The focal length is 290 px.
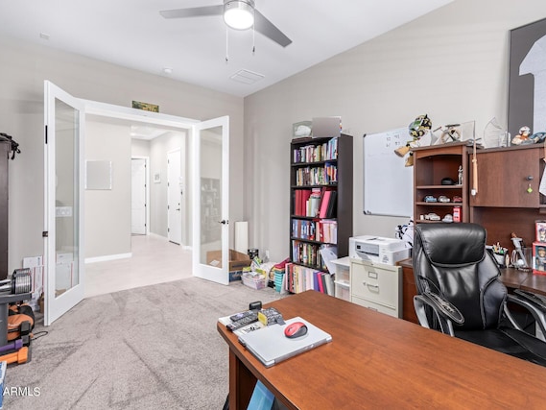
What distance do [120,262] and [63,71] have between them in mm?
3383

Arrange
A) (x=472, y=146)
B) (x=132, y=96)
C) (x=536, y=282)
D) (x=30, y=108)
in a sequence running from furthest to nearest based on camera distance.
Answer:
(x=132, y=96), (x=30, y=108), (x=472, y=146), (x=536, y=282)

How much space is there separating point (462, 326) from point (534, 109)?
171 centimetres

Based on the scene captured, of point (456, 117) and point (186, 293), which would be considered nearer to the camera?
point (456, 117)

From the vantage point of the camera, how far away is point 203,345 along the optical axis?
2.48 m

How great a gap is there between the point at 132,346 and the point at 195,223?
7.80ft

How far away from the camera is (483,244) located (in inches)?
70.7

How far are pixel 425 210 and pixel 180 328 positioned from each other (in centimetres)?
253

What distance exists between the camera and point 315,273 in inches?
135

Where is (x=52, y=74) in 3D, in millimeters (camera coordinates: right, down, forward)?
(-2572, -1524, 3469)

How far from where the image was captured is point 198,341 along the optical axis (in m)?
2.54

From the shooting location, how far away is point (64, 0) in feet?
8.64

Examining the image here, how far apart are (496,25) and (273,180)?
3.07 metres

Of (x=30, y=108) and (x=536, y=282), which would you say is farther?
(x=30, y=108)

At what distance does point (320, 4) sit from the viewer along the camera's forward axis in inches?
103

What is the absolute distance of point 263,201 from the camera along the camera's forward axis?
15.7ft

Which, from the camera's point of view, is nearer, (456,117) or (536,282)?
(536,282)

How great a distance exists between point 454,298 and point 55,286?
3620mm

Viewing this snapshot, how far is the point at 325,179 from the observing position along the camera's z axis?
3434 mm

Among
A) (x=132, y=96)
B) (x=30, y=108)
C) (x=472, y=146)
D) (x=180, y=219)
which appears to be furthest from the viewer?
(x=180, y=219)

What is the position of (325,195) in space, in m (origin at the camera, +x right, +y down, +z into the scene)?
(0.62, -0.11, 3.37)

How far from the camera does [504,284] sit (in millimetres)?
1812

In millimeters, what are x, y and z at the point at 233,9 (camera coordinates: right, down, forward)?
(-286, -1437, 2146)
